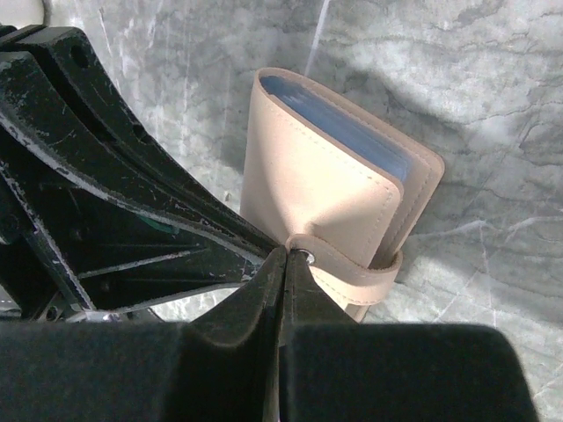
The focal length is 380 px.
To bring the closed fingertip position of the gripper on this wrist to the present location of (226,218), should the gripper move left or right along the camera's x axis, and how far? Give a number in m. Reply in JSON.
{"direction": "left", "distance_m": 0.024}

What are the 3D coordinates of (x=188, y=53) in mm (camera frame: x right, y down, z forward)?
(-47, -81, 197)

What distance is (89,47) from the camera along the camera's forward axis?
0.450 ft

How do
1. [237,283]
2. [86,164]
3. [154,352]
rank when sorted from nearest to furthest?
[154,352]
[86,164]
[237,283]

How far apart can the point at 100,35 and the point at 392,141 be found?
0.230m

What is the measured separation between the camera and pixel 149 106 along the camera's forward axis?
253 millimetres

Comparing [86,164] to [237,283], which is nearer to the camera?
[86,164]

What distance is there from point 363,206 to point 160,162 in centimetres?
7.9

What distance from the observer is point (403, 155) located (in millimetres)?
123

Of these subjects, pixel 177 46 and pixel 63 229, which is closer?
pixel 63 229

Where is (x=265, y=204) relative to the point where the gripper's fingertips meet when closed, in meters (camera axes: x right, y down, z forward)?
(-0.009, -0.021, 0.012)

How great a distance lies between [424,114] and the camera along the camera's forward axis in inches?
4.65

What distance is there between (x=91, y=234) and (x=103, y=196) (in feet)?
0.108

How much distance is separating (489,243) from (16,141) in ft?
0.488

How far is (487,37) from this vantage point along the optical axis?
0.318 ft

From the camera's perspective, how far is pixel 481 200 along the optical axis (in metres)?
0.116

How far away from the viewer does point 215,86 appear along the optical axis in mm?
192

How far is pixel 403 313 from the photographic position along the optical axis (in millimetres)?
161

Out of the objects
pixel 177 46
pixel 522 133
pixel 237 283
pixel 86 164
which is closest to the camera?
pixel 522 133

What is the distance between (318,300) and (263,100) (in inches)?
3.06

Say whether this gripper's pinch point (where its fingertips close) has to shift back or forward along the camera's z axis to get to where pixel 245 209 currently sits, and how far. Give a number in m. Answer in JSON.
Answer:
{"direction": "forward", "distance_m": 0.029}

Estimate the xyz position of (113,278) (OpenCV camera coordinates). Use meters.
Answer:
(-0.070, 0.028, 0.163)

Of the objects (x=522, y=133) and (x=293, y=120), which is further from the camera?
(x=293, y=120)

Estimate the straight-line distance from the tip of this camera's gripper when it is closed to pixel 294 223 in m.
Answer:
0.013

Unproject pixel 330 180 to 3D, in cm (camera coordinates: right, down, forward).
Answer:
(1.7, -1.0, 12.9)

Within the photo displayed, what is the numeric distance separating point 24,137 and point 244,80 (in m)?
0.094

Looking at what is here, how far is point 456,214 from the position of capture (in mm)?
124
